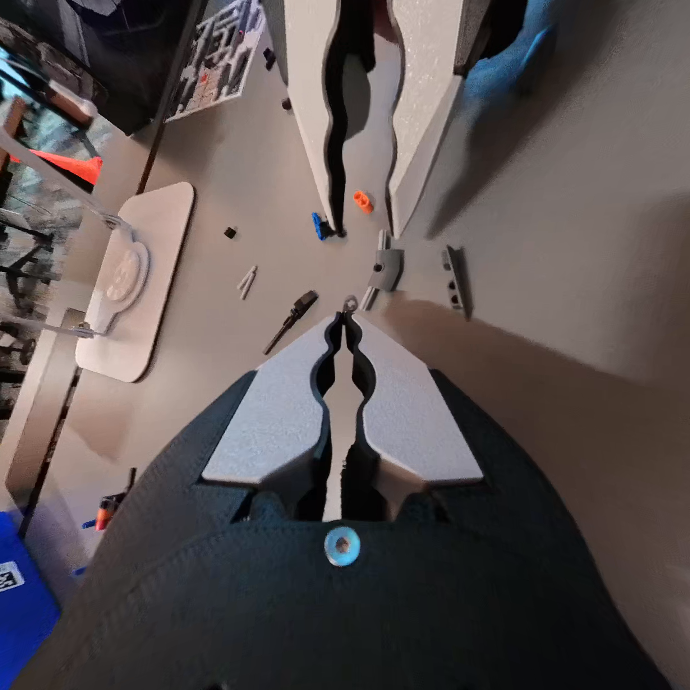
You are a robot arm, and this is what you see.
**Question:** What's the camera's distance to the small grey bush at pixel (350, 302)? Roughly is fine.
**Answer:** 8 inches

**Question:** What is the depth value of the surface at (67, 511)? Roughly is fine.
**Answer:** 12 inches

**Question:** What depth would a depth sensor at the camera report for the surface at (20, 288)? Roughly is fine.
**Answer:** 119 inches

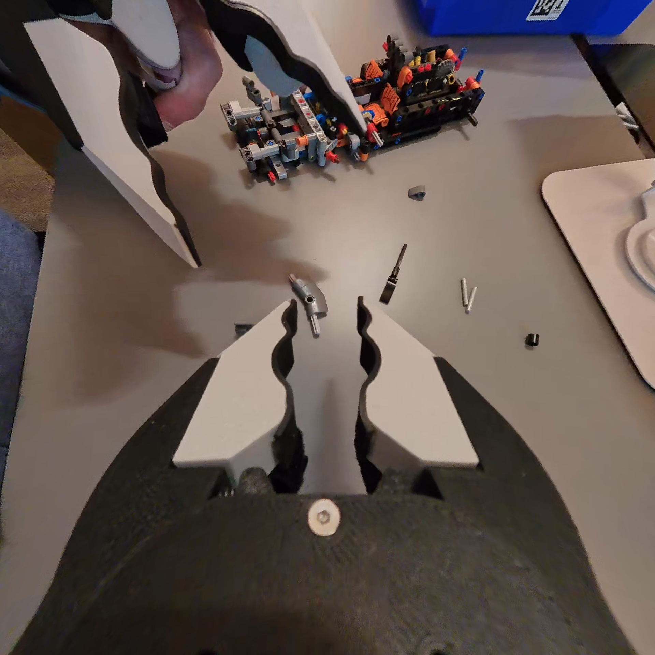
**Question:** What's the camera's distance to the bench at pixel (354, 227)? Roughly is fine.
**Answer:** 10 inches

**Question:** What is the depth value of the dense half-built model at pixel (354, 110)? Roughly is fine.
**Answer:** 6 inches

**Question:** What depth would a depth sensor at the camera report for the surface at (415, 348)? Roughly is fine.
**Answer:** 4 inches

